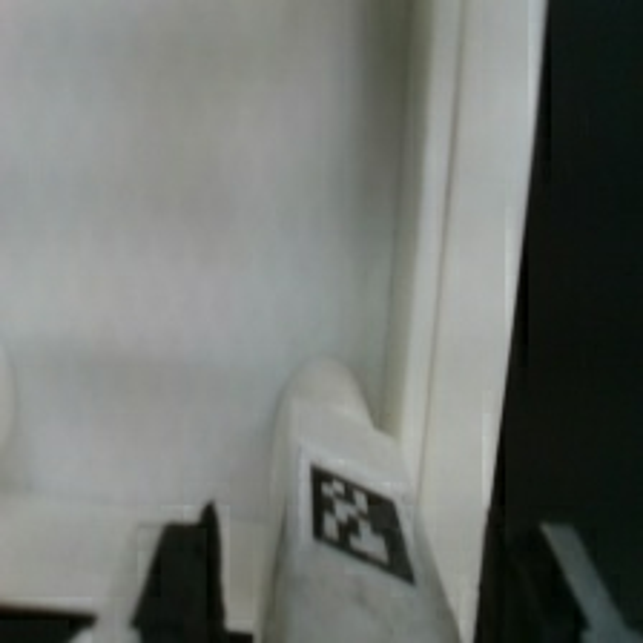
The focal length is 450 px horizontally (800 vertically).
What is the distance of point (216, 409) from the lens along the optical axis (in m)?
0.151

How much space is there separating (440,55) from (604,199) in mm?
73

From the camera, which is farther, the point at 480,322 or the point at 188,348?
the point at 188,348

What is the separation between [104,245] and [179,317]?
0.025 m

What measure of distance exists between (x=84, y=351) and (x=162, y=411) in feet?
0.085

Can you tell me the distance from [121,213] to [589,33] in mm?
148

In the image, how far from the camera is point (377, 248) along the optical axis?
0.147 metres

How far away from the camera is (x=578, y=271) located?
0.153 metres

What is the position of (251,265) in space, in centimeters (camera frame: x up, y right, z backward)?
(0.9, -2.4, -14.5)

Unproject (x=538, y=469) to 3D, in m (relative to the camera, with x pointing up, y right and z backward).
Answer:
(-0.031, 0.075, -0.162)

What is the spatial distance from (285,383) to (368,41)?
0.218 ft

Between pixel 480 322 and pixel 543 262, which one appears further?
pixel 543 262

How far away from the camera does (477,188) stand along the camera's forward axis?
119 mm

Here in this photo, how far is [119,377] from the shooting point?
0.147m

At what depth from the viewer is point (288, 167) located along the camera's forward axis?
14.2 centimetres

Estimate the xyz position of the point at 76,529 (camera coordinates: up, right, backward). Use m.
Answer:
(-0.040, -0.083, -0.151)

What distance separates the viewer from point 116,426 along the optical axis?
149 millimetres

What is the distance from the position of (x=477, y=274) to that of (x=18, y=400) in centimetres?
14.3

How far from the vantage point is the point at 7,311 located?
14.1 centimetres

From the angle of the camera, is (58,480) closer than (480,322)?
No

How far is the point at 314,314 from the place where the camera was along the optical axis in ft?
0.488
